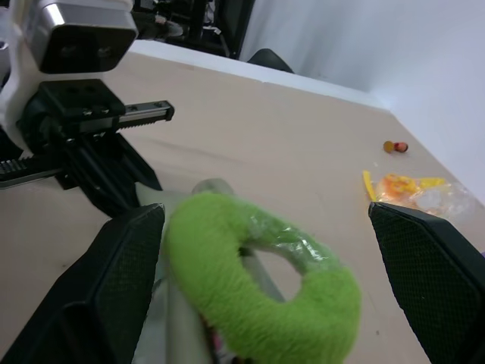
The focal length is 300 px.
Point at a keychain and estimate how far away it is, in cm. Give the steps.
Location: (258, 296)
Edge pixels: (167, 238), (355, 338)
Span in the image = √((355 − 167)² + (338 − 238)²) = 213 px
True span ≈ 6.7 cm
Depth = focal length × true span ÷ span in the image = 300 × 6.7 ÷ 213 = 9.4 cm
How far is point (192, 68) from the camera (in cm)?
64.3
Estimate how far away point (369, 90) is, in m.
0.885
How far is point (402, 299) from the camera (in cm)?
8.2
